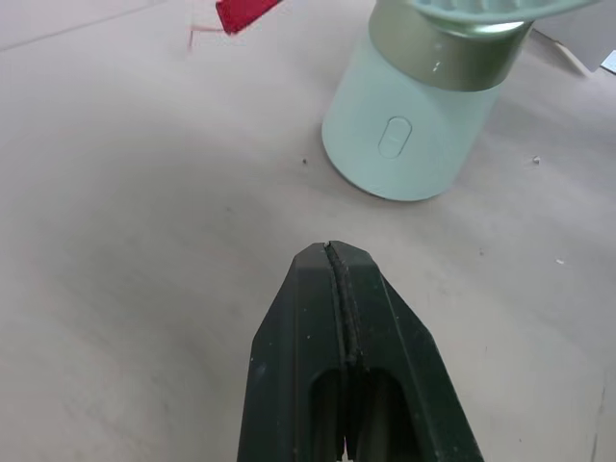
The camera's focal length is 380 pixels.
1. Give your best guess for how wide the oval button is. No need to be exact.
11 millimeters or so.
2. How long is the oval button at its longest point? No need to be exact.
It measures roughly 19 millimeters.
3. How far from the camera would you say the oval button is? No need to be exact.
171 millimeters, roughly.
